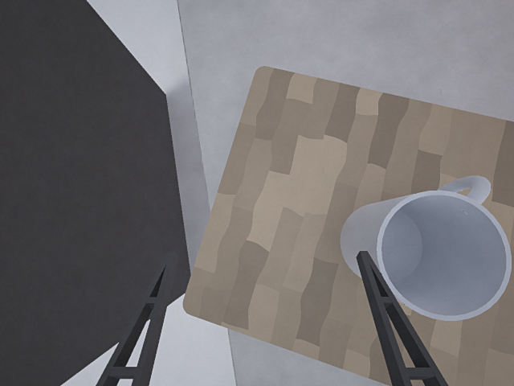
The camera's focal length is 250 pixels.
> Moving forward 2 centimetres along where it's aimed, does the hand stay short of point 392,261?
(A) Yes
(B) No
A
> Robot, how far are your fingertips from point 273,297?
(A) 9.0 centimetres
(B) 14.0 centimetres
B
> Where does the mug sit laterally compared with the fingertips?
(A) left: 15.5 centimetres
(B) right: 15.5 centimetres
B
